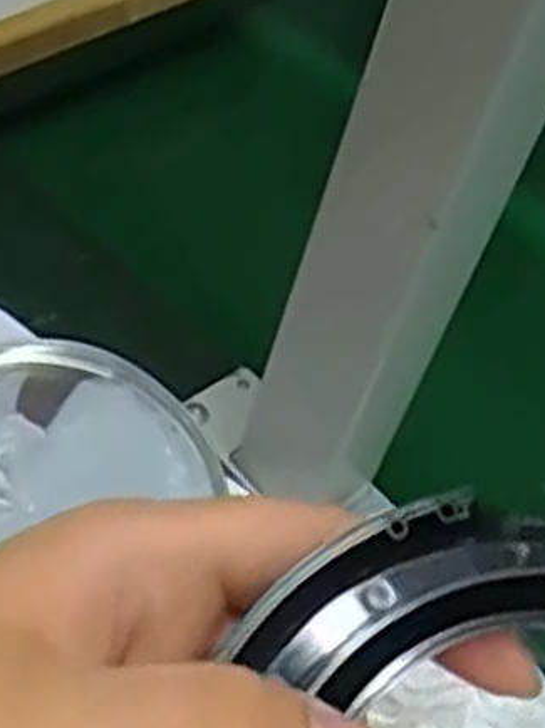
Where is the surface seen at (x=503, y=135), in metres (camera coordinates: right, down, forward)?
(0.058, -0.058, 0.292)

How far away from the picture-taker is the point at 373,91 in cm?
29.8

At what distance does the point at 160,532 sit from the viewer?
0.660 feet

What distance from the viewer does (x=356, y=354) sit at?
0.345 m

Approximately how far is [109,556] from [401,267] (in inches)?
5.81

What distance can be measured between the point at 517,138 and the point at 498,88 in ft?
0.097

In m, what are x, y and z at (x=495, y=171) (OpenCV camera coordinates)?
(0.058, -0.051, 0.305)

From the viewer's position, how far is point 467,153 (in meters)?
0.287

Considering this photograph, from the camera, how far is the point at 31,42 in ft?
1.658

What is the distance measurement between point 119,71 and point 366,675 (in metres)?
0.445

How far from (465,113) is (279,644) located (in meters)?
0.144

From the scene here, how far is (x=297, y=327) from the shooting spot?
36.0cm

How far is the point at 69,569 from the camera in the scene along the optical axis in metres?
0.194

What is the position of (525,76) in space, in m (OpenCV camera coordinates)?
(0.061, -0.069, 0.277)

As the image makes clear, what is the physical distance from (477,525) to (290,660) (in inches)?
1.54

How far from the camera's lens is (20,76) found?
51.3 cm

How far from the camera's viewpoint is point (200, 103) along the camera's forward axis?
2.091ft
